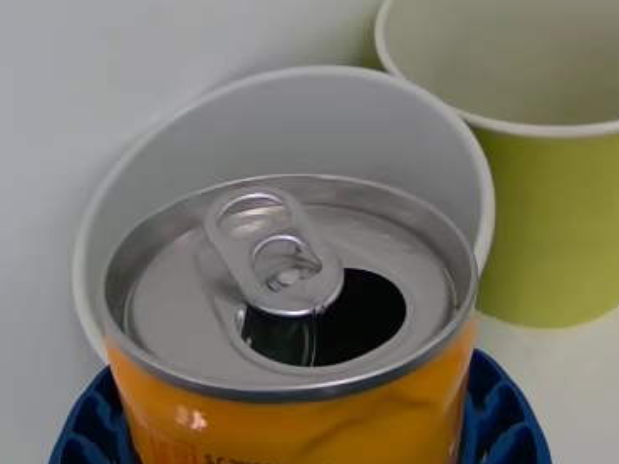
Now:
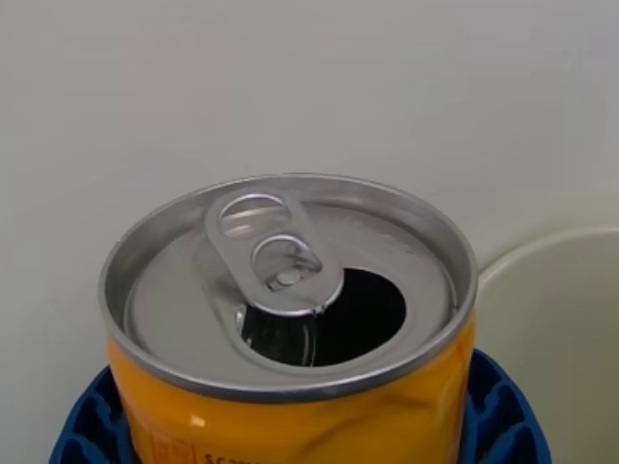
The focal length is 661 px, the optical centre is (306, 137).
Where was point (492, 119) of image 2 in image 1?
out of view
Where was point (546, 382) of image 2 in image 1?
[464, 61]
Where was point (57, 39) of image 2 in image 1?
out of view
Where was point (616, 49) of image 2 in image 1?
out of view
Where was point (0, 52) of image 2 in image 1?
out of view
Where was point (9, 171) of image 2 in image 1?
out of view
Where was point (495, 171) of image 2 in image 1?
out of view
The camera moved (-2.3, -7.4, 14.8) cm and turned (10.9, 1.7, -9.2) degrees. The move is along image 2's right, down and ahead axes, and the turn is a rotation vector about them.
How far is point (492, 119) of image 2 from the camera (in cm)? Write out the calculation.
In image 1: out of view, so can't triangulate
Depth ~ 27.7 cm
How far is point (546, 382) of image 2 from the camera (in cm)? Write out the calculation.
In image 1: (464, 61)
Lens distortion: small
Without the rotation = (464, 61) rotated by (-10.9, -1.7, 9.2) degrees = (443, 211)
Disparity in y = 211 - 382 = -171 px
Pixels from centre = 211 - 137 = 74 px
Depth = (focal length * move down - pixels from centre * move ahead) / disparity = (661 * (-7.4) - 74 * 14.8) / (-171) = (-4891.4 - 1095.2) / (-171) = -5986.6 / (-171) = 35.0 cm
